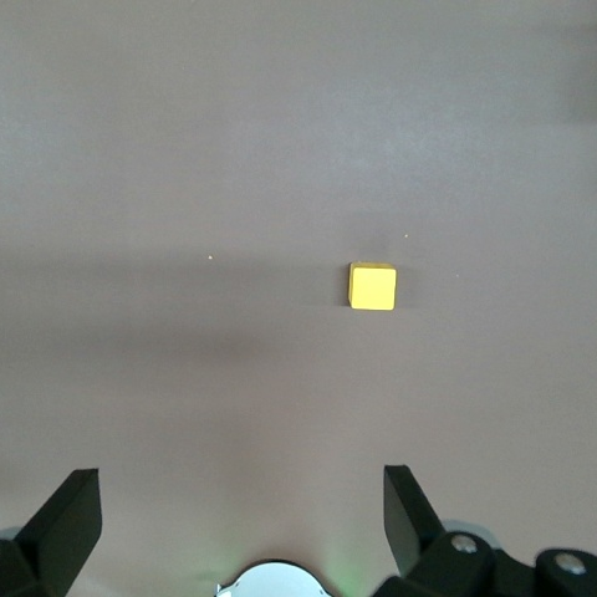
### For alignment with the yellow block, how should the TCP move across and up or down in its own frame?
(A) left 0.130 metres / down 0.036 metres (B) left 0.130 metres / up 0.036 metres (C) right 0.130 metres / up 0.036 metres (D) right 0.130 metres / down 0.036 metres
(C) right 0.130 metres / up 0.036 metres

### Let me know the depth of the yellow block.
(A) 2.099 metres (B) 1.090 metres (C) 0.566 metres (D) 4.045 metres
(C) 0.566 metres

